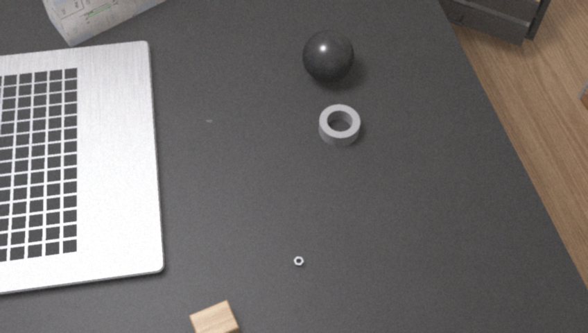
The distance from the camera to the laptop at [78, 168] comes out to 84 cm.
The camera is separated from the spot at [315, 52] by 88 cm.
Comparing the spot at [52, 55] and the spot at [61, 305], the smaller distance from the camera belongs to the spot at [61, 305].
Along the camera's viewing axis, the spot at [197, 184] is 85 cm out.
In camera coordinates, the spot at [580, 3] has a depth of 217 cm.
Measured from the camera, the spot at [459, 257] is 80 cm away.
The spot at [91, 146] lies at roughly 86 cm from the camera.
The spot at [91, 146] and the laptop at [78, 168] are 3 cm apart.
